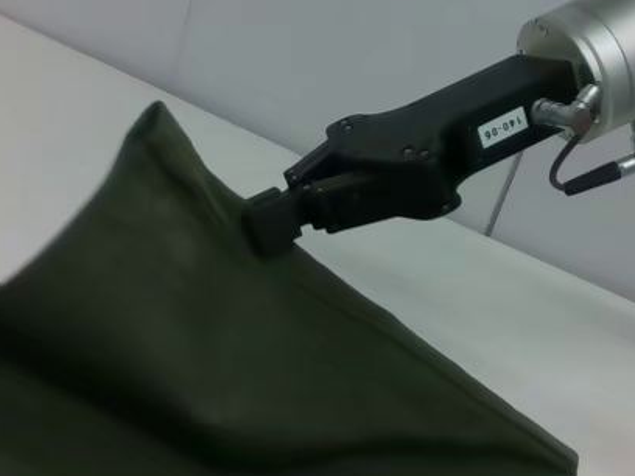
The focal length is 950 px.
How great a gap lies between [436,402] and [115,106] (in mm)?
547

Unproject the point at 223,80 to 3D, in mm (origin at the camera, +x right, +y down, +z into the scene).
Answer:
(-100, -169, 1002)

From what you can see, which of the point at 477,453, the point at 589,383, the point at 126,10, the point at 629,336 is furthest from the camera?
the point at 126,10

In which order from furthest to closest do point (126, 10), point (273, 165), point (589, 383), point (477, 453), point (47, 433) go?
point (126, 10), point (273, 165), point (589, 383), point (477, 453), point (47, 433)

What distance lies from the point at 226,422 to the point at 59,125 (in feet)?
1.47

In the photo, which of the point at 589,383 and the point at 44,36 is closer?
the point at 589,383

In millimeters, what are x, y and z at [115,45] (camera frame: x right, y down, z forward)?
(-226, -216, 1052)

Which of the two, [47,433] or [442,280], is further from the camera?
[442,280]

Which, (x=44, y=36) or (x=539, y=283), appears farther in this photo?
(x=44, y=36)

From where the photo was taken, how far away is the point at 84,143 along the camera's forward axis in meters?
0.77

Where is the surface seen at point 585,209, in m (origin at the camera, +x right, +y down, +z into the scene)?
(0.238, -0.026, 0.855)

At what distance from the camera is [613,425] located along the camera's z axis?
0.58 meters

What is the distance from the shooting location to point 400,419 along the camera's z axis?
0.46 metres

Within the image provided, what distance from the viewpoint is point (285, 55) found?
96.4cm

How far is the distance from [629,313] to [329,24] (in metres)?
0.39

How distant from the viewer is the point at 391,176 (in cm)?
42.9

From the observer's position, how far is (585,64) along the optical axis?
42.9 centimetres

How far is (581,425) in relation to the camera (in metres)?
0.57

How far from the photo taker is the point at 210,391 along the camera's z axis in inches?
16.71

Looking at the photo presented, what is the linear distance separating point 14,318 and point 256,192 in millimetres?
390

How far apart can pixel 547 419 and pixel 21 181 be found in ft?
1.22

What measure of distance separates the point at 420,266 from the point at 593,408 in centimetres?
19.2

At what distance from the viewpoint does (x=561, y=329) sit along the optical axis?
0.71 m
